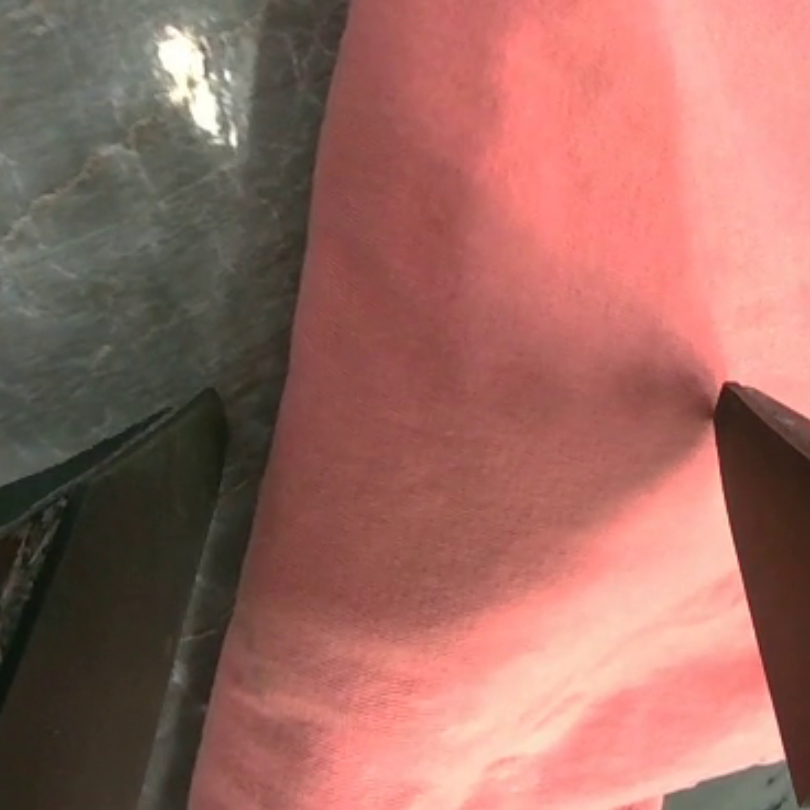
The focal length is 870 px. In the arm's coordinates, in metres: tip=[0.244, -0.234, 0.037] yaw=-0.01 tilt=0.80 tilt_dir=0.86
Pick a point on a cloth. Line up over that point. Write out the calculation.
Cloth: at (681, 128)
Spot straight below the gripper: (467, 410)
Error right in the picture ~ 0.033 m
Error up in the picture ~ 0.047 m
Picture right, in the arm's axes = (cos(yaw), sin(yaw)) = (cos(-0.01), sin(-0.01)) = (1.000, -0.010)
Picture up, in the arm's axes = (-sin(yaw), cos(yaw)) = (0.010, 1.000)
Move = error right * picture right + error up * picture up = 0.033 * (1.000, -0.010) + 0.047 * (0.010, 1.000) = (0.033, 0.047) m
Goal = tip + move = (0.244, -0.234) + (0.033, 0.047) = (0.277, -0.187) m
Distance to move = sqrt(0.033**2 + 0.047**2) = 0.057 m
Already lined up (within 0.02 m)? 0.057 >= 0.02, so no
